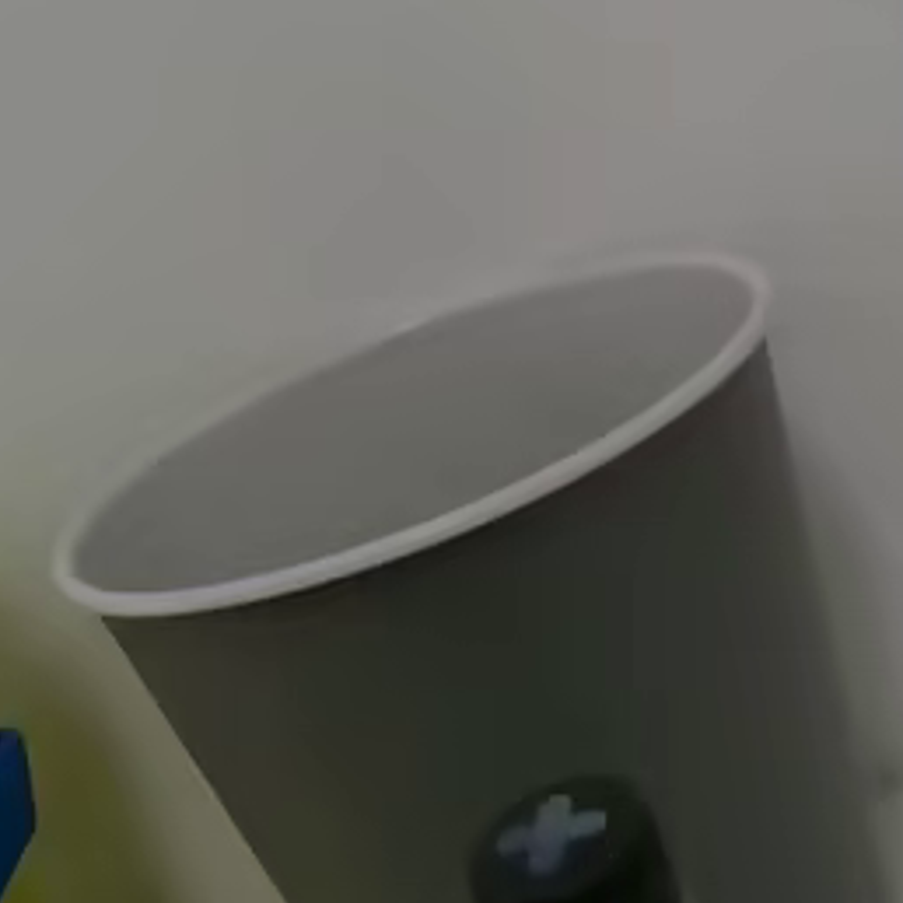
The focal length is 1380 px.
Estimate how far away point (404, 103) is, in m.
0.460
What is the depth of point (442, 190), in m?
0.468
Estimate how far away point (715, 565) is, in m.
0.326
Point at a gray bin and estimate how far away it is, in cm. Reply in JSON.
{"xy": [383, 607], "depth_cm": 29.3}
